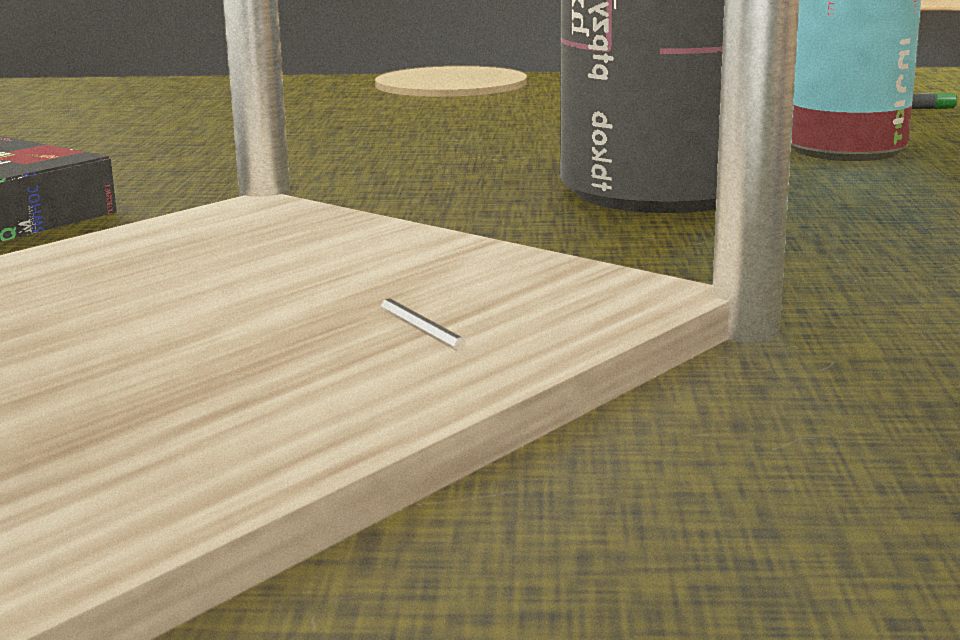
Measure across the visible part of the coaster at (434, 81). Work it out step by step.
Physical span ≈ 9.1 cm
Edge pixels: (375, 83), (526, 78)
Span in the image = sqrt((526 - 375)^2 + (83 - 78)^2) = 151 px
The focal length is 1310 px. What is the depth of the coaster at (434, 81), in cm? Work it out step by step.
Distance = focal length * physical span / span in the image = 1310 * 9.1 / 151 = 78.9 cm
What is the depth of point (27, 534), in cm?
24.1
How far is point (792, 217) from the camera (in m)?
0.488
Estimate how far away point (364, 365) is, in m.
0.319
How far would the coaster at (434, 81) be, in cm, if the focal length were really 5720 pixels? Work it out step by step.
Distance = focal length * physical span / span in the image = 5720 * 9.1 / 151 = 344.7 cm
